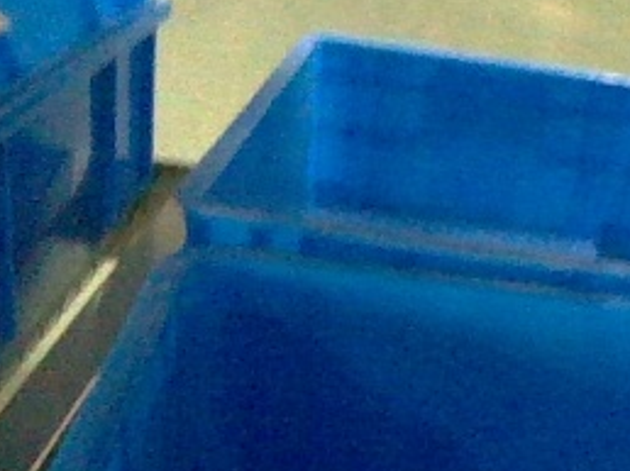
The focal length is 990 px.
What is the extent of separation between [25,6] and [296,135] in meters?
0.23

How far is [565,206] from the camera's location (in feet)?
2.87

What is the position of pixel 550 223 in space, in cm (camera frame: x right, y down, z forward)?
(21.3, -1.2, 88.5)

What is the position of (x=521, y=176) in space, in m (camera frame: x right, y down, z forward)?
(0.182, -0.052, 0.870)

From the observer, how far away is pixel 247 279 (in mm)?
455

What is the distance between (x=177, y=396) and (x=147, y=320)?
0.144ft

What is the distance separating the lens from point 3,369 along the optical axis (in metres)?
0.64

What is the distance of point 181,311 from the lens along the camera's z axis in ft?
1.42

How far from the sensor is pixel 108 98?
77.9 cm

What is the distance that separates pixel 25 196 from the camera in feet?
2.17

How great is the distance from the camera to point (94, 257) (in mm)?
786

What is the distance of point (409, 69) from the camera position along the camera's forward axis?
855 mm

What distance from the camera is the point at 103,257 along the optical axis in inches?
30.82

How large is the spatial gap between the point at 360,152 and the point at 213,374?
0.45 m

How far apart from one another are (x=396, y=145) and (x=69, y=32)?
0.29m

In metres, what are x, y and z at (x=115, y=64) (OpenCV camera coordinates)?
(-0.140, -0.121, 0.776)
